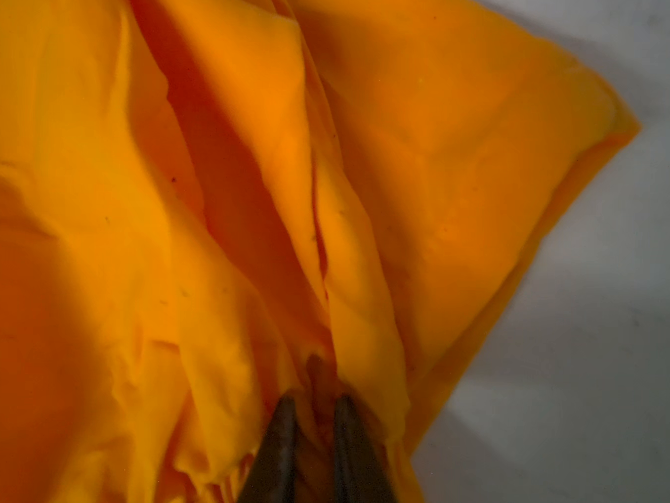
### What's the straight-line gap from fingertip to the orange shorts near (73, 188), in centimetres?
roughly 10.4 cm

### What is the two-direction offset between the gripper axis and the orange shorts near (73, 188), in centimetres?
8.1 cm to the left; 4.6 cm up

